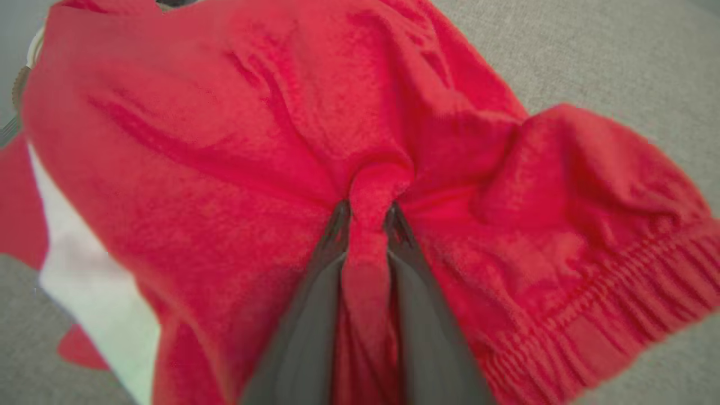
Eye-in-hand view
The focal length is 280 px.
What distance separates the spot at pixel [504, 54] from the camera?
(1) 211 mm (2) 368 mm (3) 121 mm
(3) 121 mm
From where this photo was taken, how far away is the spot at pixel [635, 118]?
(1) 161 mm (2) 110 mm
(2) 110 mm
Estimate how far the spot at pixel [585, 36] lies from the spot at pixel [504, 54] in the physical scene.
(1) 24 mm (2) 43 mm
(2) 43 mm
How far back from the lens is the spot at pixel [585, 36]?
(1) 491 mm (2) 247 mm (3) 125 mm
(3) 125 mm
